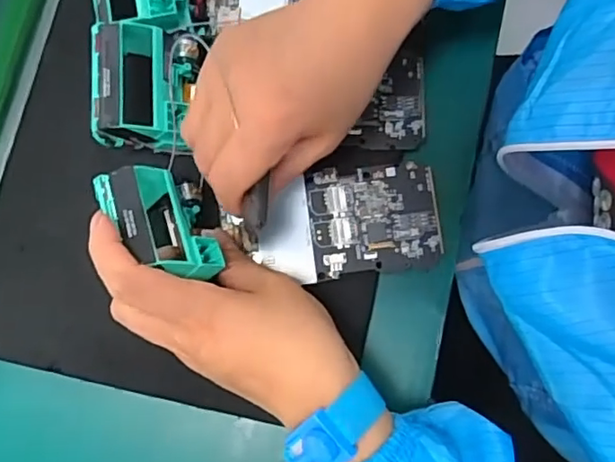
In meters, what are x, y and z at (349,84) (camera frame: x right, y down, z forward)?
(0.021, -0.072, 0.284)

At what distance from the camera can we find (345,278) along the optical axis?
0.345m

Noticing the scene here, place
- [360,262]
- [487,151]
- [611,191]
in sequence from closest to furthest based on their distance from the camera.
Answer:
[611,191], [360,262], [487,151]

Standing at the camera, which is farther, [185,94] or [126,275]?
[185,94]

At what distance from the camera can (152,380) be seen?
34.6 centimetres

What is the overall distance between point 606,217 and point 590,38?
0.086 meters

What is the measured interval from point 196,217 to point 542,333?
19.6cm

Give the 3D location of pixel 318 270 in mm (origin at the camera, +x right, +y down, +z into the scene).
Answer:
(7, 24, 345)

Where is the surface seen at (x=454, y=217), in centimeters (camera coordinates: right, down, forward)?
(9.2, -0.8, 35.7)

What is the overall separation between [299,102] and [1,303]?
229 millimetres

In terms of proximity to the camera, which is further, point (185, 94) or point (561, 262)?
point (185, 94)

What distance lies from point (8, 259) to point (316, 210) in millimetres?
196

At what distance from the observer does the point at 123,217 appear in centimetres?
29.4

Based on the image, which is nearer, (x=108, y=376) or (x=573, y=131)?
(x=573, y=131)

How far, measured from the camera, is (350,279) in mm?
345

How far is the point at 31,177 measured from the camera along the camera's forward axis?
0.376 metres

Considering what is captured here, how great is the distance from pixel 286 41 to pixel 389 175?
10.9 centimetres

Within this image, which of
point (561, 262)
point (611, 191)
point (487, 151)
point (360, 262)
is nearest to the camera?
point (561, 262)

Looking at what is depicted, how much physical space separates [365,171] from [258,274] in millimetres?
96

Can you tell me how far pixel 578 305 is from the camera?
236 millimetres

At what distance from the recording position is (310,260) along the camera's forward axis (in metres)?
0.348

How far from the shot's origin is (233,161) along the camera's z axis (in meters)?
0.280

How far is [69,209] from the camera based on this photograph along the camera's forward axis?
14.73 inches
